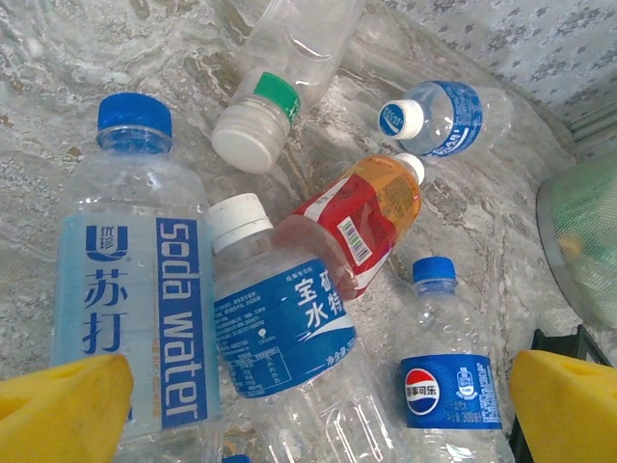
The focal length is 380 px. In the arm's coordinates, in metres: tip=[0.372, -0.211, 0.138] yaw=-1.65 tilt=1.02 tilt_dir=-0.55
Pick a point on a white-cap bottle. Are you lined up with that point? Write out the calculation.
White-cap bottle: pixel (280, 328)
Where the gripper would land if lowered vertically: (219, 382)
Error right in the picture ≈ 0.022 m
Error up in the picture ≈ 0.021 m
Picture right, in the arm's axes = (cos(yaw), sin(yaw)) = (cos(-1.65), sin(-1.65)) = (-0.079, -0.997)
Picture up, in the arm's axes = (-sin(yaw), cos(yaw)) = (0.997, -0.079)
Move = error right × picture right + error up × picture up = 0.022 × (-0.079, -0.997) + 0.021 × (0.997, -0.079) = (0.019, -0.024) m
Goal = tip + move = (0.372, -0.211) + (0.019, -0.024) = (0.391, -0.235) m
Length of the move = √(0.019² + (-0.024)²) = 0.031 m
Lined up (within 0.02 m)? 0.031 ≥ 0.02, so no
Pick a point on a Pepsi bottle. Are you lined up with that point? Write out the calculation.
Pepsi bottle: pixel (448, 386)
Where the gripper would land if lowered vertically: (219, 382)
Error right in the picture ≈ 0.144 m
Error up in the picture ≈ 0.000 m
Picture right, in the arm's axes = (cos(yaw), sin(yaw)) = (cos(-1.65), sin(-1.65)) = (-0.079, -0.997)
Picture up, in the arm's axes = (-sin(yaw), cos(yaw)) = (0.997, -0.079)
Move = error right × picture right + error up × picture up = 0.144 × (-0.079, -0.997) + 0.000 × (0.997, -0.079) = (-0.011, -0.144) m
Goal = tip + move = (0.372, -0.211) + (-0.011, -0.144) = (0.361, -0.355) m
Length of the move = √((-0.011)² + (-0.144)²) = 0.144 m
Lined up (within 0.02 m)? 0.144 ≥ 0.02, so no
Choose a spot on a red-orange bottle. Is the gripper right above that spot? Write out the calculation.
Red-orange bottle: pixel (362, 217)
Where the gripper would land if lowered vertically: (219, 382)
Error right in the picture ≈ 0.071 m
Error up in the picture ≈ 0.085 m
Picture right, in the arm's axes = (cos(yaw), sin(yaw)) = (cos(-1.65), sin(-1.65)) = (-0.079, -0.997)
Picture up, in the arm's axes = (-sin(yaw), cos(yaw)) = (0.997, -0.079)
Move = error right × picture right + error up × picture up = 0.071 × (-0.079, -0.997) + 0.085 × (0.997, -0.079) = (0.079, -0.078) m
Goal = tip + move = (0.372, -0.211) + (0.079, -0.078) = (0.451, -0.289) m
Length of the move = √(0.079² + (-0.078)²) = 0.111 m
Lined up (within 0.02 m)? 0.111 ≥ 0.02, so no
